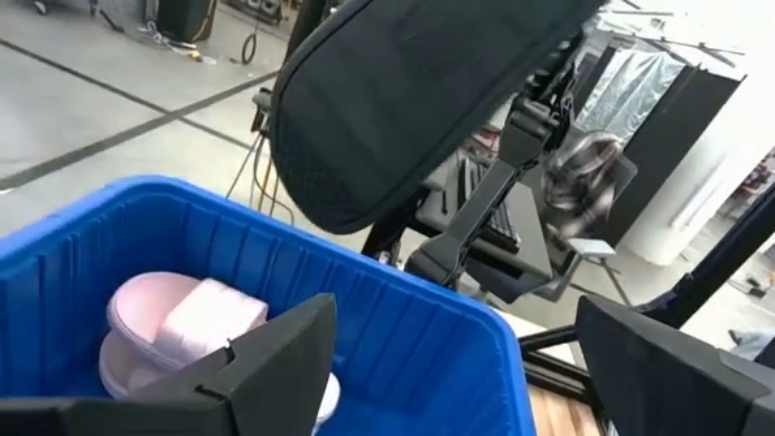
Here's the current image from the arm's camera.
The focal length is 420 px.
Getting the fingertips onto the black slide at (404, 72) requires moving 19 millimetres to the left, 61 millimetres up and 132 millimetres forward.
